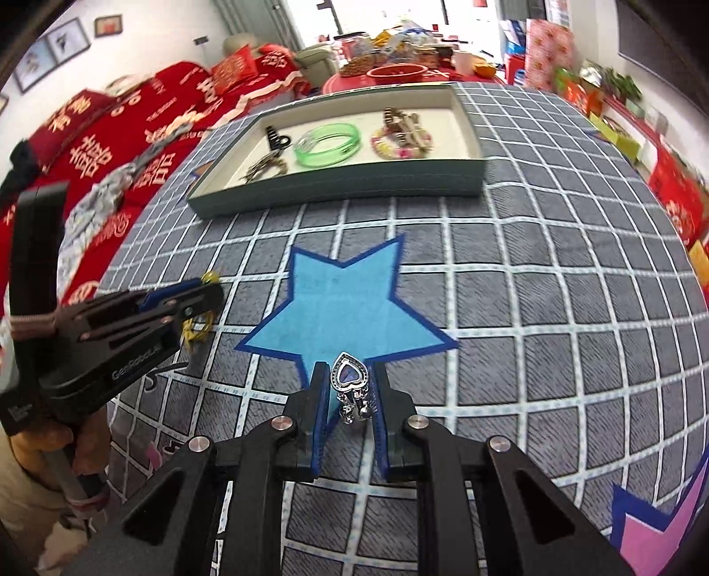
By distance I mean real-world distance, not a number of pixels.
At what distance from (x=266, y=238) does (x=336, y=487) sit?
0.629 feet

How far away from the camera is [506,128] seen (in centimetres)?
23.3

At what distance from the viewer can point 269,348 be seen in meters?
0.166

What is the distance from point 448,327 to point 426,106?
1.024ft

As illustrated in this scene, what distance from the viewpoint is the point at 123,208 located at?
746 millimetres

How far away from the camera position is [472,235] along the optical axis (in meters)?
0.170

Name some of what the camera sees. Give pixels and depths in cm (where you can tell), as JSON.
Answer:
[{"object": "pink star", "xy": [660, 536]}, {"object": "blue star", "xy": [345, 301], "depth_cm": 17.0}, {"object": "silver heart pendant", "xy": [350, 376], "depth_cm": 12.4}]

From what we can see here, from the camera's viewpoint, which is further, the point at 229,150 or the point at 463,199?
the point at 229,150

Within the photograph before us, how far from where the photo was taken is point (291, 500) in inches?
4.57

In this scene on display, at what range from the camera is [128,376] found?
0.317 feet

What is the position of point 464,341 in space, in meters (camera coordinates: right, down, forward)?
(0.064, 0.021, 0.138)

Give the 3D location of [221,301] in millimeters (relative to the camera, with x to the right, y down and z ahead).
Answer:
(-94, -1, 188)

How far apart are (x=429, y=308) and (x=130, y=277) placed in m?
0.355

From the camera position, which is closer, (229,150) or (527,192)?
(527,192)

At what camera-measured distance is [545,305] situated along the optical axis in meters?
0.132

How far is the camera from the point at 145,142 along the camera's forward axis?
1063mm

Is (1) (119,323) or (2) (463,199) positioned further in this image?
(2) (463,199)

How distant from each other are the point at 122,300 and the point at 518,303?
10.35 inches
